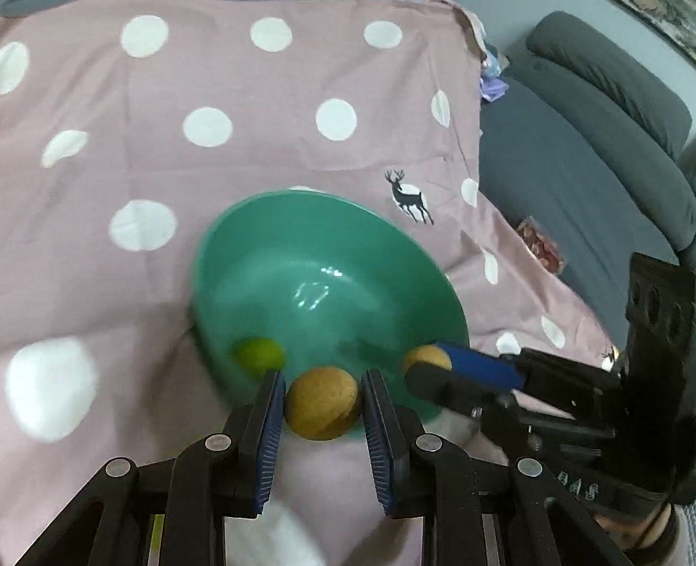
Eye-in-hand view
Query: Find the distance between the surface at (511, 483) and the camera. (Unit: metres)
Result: Around 0.063 m.
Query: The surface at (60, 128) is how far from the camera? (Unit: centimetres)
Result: I'd estimate 28.1 cm.
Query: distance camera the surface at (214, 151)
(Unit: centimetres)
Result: I'd estimate 39.2 cm.
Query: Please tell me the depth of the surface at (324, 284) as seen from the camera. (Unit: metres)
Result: It's about 0.322 m away.
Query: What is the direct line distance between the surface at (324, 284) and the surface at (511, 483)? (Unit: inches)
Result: Roughly 10.6 in in a straight line.
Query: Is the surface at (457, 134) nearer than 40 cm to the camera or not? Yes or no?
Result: no
